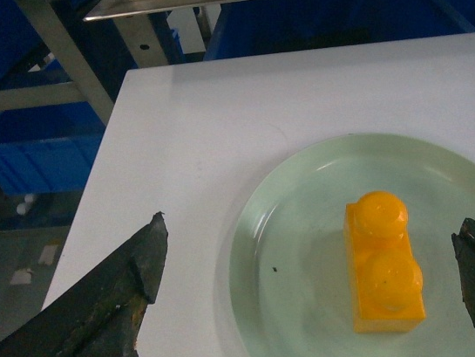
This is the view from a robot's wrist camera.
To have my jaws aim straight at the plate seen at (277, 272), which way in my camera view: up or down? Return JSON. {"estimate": "down"}
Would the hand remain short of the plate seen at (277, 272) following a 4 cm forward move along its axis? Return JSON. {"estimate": true}
